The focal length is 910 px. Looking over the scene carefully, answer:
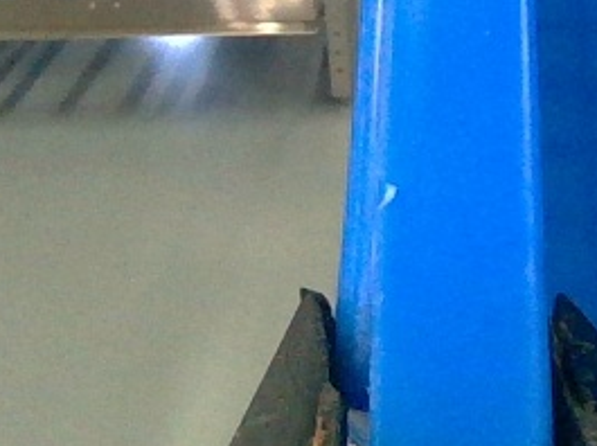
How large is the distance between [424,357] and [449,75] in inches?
1.07

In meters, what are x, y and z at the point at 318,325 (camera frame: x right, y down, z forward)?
(0.002, 0.010, 0.090)

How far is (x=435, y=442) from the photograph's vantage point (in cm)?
7.6

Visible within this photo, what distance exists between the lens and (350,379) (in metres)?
0.09

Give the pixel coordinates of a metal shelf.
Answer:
[5,3]

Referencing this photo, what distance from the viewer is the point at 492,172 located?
83 mm

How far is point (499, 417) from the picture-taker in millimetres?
77

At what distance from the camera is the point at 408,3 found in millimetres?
90

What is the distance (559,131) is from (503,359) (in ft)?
0.62

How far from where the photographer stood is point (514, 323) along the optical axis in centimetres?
7.9

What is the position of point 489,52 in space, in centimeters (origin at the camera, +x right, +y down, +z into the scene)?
(1.9, -1.7, 8.6)

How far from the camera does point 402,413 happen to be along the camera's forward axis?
0.08 meters

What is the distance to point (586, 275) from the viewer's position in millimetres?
238
